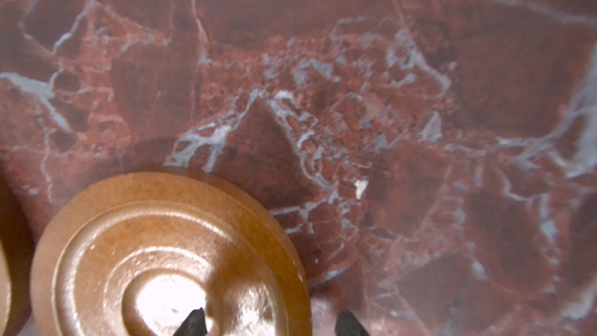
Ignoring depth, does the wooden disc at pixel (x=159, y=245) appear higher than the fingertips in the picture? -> yes
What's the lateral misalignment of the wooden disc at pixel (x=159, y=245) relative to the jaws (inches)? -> left 1.5 in
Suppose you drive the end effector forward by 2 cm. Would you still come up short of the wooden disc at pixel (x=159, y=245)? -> no
